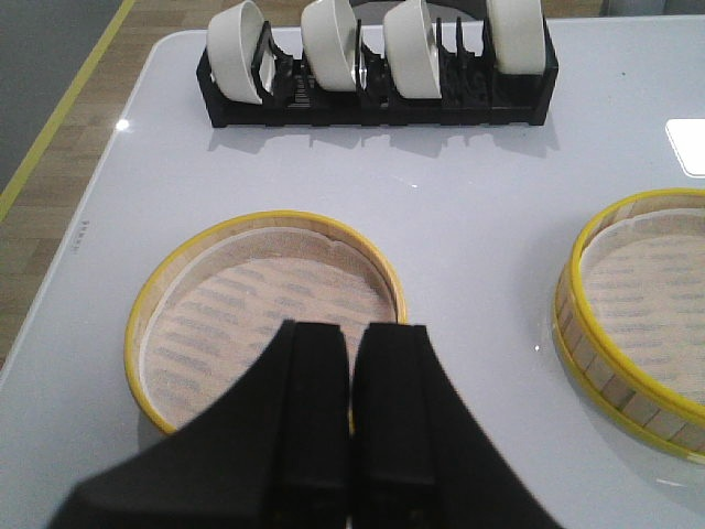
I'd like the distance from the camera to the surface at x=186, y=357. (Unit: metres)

0.475

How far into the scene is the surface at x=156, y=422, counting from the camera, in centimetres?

40.2

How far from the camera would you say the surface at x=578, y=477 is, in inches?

15.7

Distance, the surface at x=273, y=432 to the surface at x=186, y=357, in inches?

16.8

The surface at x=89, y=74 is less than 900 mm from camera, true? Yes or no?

No

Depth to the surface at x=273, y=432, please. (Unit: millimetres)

77

